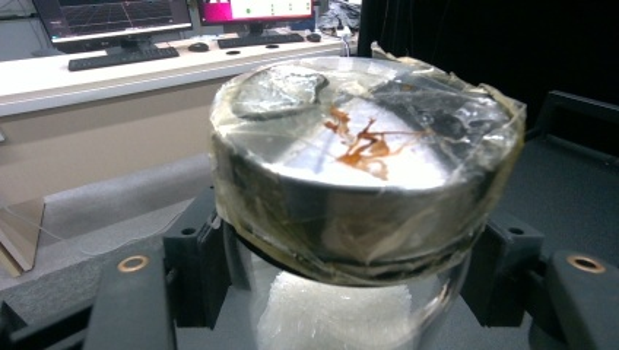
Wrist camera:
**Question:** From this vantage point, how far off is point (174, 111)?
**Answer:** Point (174, 111) sits 54.8 inches from the camera.

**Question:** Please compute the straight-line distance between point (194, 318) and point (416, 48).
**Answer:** Measured in 3D, the distance from point (194, 318) to point (416, 48) is 43.0 inches.

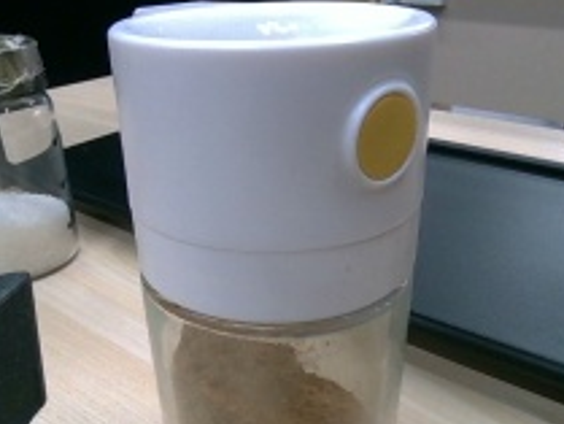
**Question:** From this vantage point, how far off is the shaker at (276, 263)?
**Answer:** The shaker at (276, 263) sits 4.4 inches from the camera.

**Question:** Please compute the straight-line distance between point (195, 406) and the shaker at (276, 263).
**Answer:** Measured in 3D, the distance from point (195, 406) to the shaker at (276, 263) is 1.8 inches.

